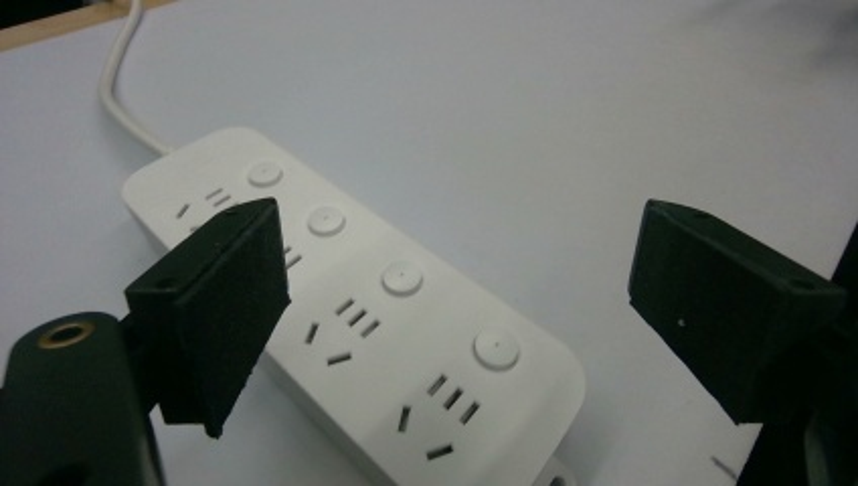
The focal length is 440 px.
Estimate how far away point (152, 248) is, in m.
0.206
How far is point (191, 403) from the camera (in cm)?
7.1
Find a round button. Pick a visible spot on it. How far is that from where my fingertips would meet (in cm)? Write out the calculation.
Where the fingertips would meet: pixel (448, 224), depth ≈ 10.8 cm
Round button: pixel (496, 345), depth ≈ 14.5 cm
Ahead = object depth - fingertip depth = 14.5 - 10.8 = 3.7 cm
Right of the fingertips ≈ 1.8 cm
Down from the fingertips ≈ 3.8 cm
Distance = sqrt(ahead^2 + right^2 + down^2) = sqrt(3.7^2 + 1.8^2 + 3.8^2) = 5.6 cm
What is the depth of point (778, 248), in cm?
21.3
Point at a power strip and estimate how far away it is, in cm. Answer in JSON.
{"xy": [434, 379], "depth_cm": 13.9}
